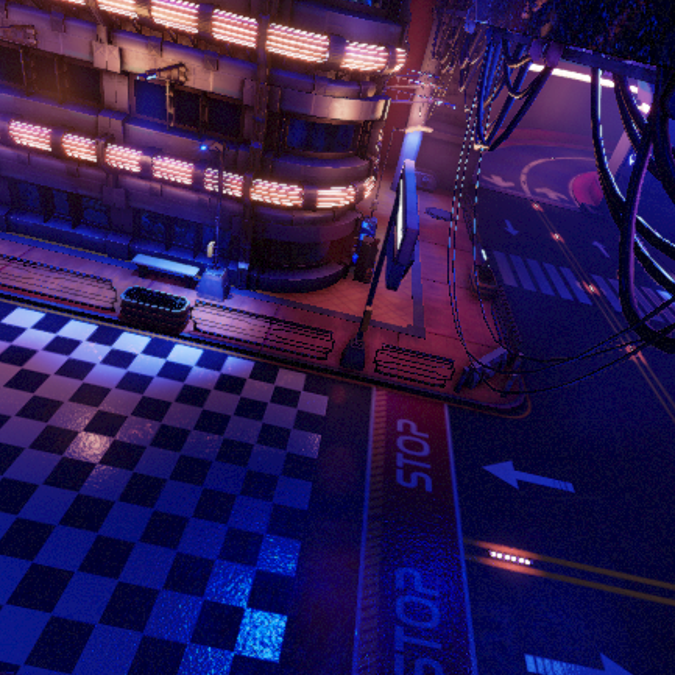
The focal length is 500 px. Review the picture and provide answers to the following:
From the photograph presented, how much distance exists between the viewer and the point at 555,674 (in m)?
10.7

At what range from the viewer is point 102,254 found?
20625 mm

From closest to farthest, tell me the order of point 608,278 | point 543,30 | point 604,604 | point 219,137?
1. point 543,30
2. point 604,604
3. point 219,137
4. point 608,278

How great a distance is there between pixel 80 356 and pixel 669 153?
16047 millimetres

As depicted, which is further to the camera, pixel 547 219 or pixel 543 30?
pixel 547 219

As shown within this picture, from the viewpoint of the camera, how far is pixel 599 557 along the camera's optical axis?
13466 mm

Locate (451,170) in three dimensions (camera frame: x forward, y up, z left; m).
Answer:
(38.01, 12.51, -8.61)

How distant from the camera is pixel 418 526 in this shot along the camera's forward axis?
516 inches

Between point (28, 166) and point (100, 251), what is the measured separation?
3.85m

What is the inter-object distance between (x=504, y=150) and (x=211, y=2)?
49.4m

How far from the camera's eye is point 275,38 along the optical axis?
15.2m

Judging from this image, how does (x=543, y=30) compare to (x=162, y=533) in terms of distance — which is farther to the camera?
(x=162, y=533)

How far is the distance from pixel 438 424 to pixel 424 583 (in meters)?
5.80

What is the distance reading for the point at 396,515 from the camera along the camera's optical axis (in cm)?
1324

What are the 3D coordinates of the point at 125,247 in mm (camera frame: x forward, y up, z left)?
(20302, 3612, 8562)

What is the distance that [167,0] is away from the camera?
49.2 feet

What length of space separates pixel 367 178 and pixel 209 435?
40.7ft

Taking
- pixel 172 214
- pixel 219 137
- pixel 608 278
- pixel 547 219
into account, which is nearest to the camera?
pixel 219 137

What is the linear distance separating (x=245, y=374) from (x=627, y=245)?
1337 cm

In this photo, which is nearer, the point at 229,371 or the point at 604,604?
the point at 604,604

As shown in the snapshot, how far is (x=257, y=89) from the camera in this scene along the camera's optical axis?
16461 millimetres

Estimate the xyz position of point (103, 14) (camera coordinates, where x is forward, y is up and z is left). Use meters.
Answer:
(15.66, 9.90, 7.19)

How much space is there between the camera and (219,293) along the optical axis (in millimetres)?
19424
